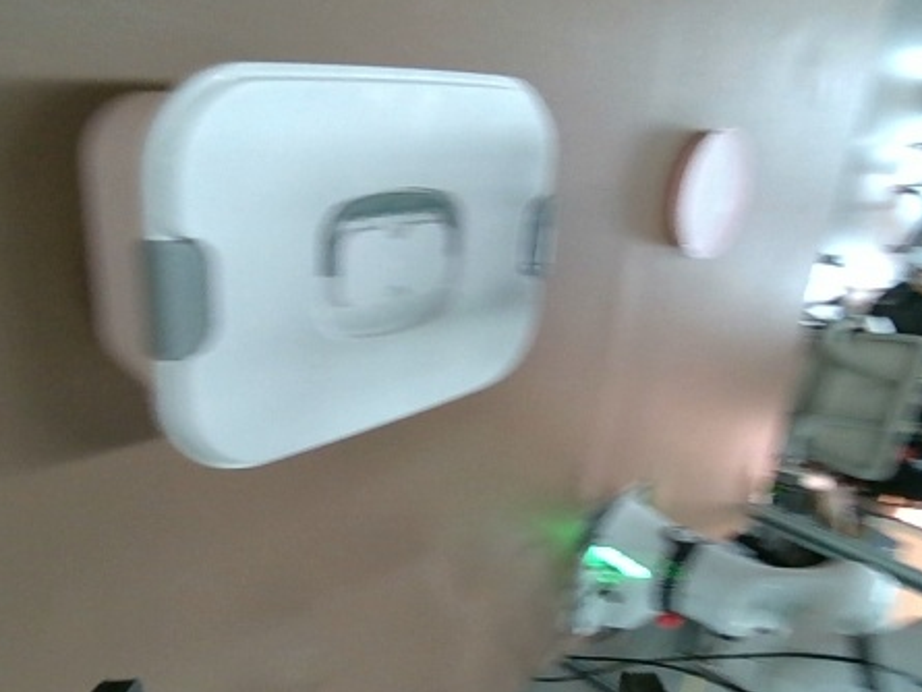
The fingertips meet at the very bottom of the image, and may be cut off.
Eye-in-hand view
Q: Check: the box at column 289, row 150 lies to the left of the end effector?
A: Yes.
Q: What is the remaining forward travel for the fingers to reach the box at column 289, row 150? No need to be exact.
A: The box at column 289, row 150 is 12 in ahead.
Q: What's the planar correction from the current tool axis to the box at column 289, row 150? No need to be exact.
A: Move 3 in to the left and 7 in up.
